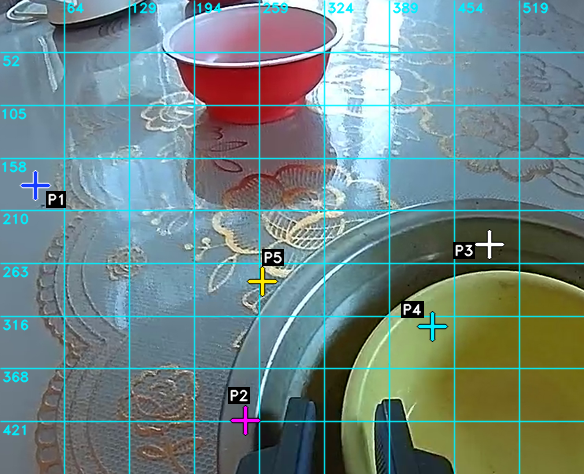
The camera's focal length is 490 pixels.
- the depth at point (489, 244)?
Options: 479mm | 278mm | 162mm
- 162mm
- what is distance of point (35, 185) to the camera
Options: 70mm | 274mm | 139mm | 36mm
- 274mm
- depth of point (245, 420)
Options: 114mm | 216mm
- 114mm
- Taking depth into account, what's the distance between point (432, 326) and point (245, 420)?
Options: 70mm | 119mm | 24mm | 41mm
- 70mm
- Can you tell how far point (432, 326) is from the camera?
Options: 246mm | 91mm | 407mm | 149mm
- 149mm
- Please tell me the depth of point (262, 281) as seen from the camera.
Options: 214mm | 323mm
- 214mm
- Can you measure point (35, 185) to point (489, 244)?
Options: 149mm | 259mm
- 259mm
